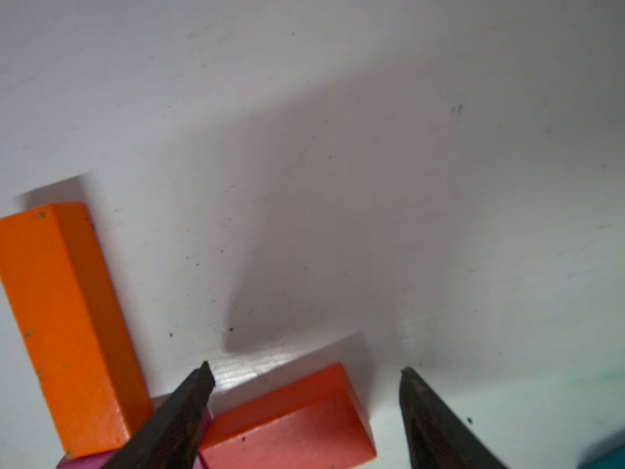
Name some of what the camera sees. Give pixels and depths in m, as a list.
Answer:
- red plank block (288,421): 0.096 m

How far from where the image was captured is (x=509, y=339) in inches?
4.12

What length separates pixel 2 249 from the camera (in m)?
0.087

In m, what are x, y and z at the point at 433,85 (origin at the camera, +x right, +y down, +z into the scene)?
(0.041, -0.048, 0.093)

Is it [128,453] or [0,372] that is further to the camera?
[0,372]

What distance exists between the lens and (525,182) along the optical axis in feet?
0.319

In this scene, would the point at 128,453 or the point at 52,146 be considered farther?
the point at 52,146

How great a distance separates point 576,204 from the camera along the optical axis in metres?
0.098

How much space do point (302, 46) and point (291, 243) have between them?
0.065 m

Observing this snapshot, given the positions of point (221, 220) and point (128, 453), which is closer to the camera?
point (128, 453)

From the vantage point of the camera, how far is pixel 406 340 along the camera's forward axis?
0.106 metres

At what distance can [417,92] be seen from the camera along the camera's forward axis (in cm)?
9.3

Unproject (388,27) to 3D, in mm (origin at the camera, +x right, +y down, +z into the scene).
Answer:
(25, -65, 90)

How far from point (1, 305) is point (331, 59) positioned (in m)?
0.164

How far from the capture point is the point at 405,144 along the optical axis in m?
0.095

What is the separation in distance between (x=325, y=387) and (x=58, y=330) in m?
0.102

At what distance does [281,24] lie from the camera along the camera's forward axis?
0.089 m
